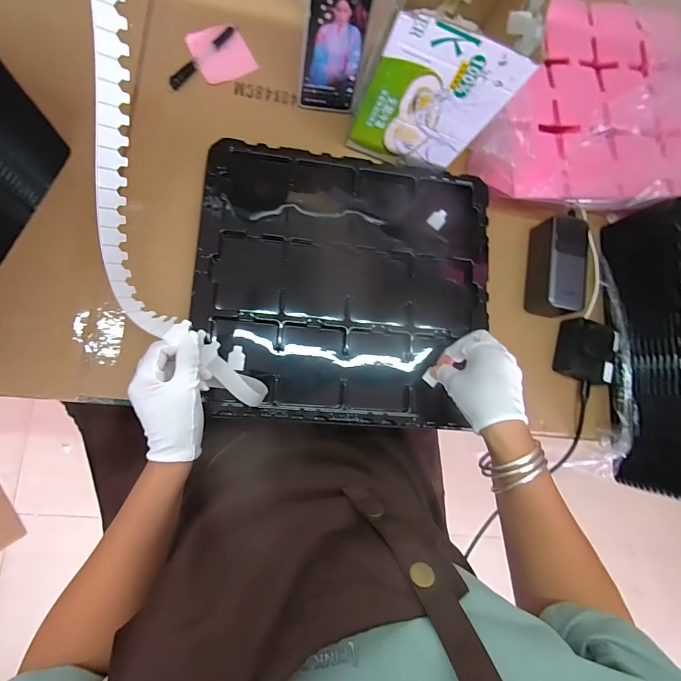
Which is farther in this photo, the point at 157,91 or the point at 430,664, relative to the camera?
the point at 157,91

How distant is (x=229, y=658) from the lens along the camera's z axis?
0.732ft

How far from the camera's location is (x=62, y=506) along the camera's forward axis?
3.341 feet

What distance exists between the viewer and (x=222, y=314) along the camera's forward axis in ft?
1.412

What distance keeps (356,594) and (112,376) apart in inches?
13.89

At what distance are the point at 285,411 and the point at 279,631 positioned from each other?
0.216m

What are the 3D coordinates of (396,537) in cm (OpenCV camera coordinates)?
(4.1, 15.2, 29.6)

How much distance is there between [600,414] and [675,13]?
57.8 cm

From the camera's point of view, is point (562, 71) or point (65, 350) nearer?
point (65, 350)

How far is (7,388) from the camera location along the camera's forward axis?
39.1 cm

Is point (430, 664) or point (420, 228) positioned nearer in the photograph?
point (430, 664)

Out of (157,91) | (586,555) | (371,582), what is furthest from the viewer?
(157,91)

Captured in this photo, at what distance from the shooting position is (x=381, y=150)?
0.507m

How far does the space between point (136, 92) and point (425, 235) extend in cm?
42.3

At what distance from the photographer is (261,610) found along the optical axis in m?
0.250

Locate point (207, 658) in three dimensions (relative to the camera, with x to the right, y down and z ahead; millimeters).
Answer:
(-81, 191, 221)

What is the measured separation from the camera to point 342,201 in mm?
473

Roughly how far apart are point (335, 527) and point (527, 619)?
0.141 metres

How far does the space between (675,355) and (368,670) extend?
1.672ft

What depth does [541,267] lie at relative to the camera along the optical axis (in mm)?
543

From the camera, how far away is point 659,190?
521 millimetres

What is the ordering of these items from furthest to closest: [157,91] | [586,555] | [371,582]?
[157,91]
[586,555]
[371,582]

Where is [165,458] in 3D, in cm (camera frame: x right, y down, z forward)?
(-16.9, 11.1, 34.3)
